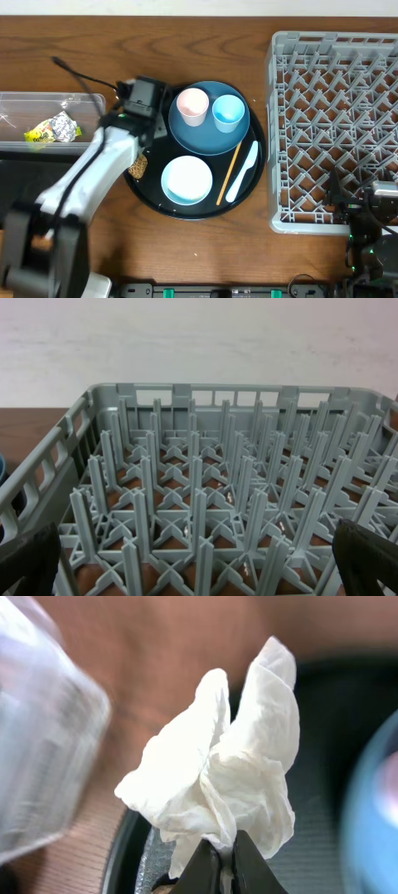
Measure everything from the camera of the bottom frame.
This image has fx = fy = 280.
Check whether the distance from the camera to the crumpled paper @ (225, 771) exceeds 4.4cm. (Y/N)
Y.

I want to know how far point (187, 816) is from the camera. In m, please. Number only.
0.099

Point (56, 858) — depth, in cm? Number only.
19.4

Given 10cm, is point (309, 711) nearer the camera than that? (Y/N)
N.

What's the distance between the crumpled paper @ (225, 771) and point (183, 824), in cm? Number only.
2.3

